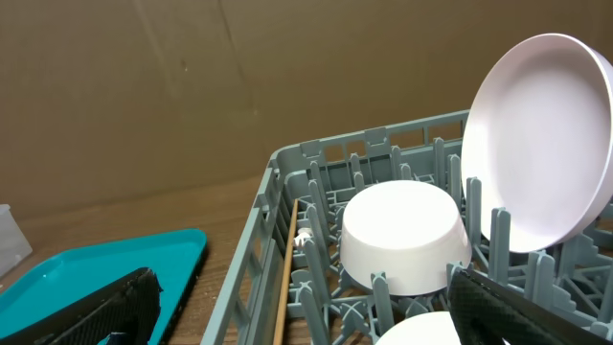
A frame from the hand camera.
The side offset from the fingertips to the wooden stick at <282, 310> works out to 0.021m left.
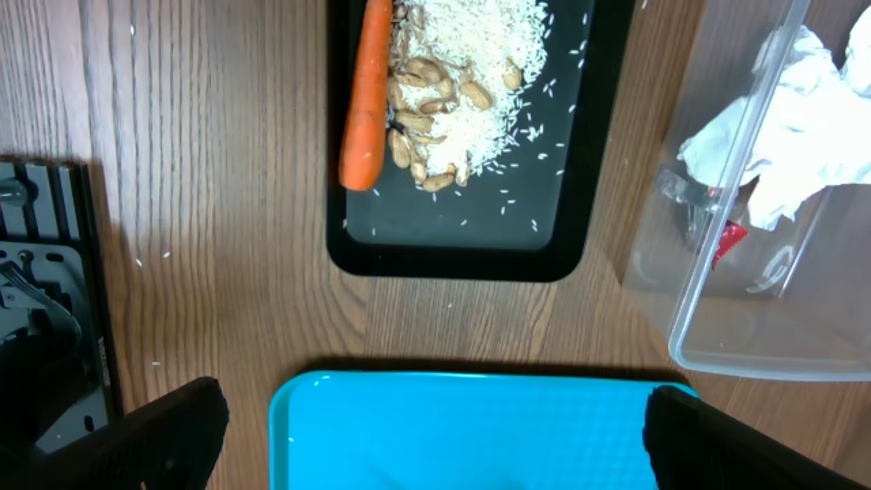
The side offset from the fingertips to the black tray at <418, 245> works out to 0.016m left.
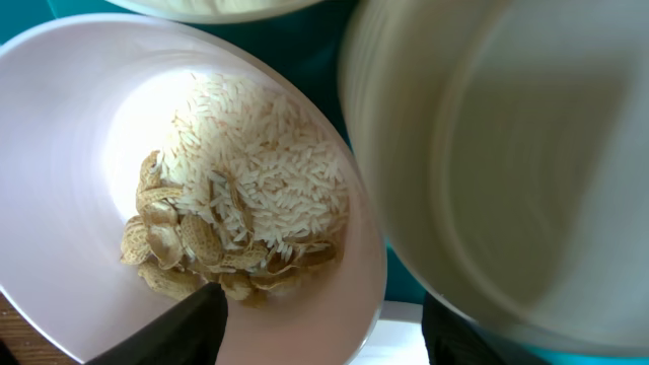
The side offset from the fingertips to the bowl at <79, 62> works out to 0.064m left.
